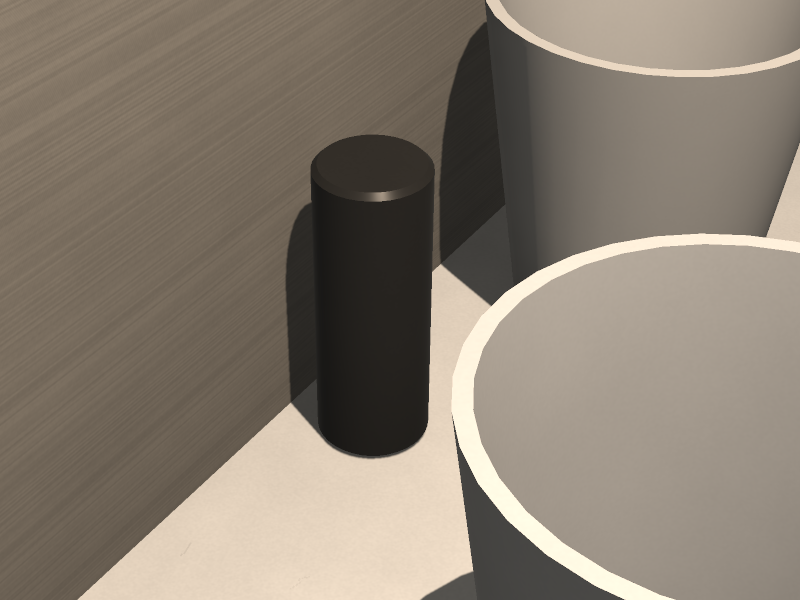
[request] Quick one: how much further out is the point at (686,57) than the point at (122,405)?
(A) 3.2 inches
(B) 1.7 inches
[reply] A
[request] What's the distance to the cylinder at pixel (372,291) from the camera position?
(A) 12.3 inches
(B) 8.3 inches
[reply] A
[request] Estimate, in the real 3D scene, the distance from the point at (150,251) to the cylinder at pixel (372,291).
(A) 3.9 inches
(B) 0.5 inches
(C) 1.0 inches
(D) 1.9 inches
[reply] D
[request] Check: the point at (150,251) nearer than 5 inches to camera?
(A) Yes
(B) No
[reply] B
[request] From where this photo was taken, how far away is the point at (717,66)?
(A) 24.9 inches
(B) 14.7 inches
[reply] B
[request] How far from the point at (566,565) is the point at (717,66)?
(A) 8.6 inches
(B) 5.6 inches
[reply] A
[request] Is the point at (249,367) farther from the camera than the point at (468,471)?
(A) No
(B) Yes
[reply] B
